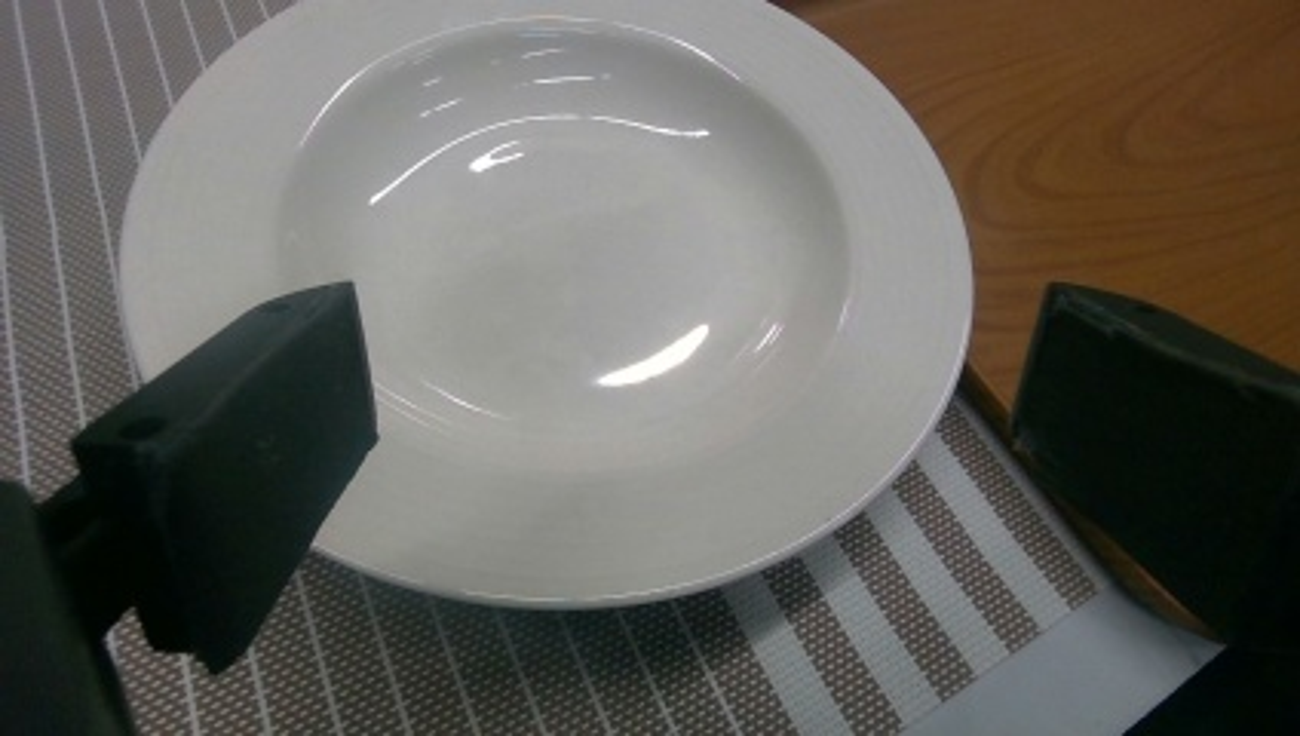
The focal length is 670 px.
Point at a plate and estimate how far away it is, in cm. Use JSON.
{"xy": [620, 191], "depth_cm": 21.0}
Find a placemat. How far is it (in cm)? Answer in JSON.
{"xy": [832, 645], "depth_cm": 16.0}
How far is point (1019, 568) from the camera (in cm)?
17.5
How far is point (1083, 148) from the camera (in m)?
0.25
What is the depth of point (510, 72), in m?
0.22
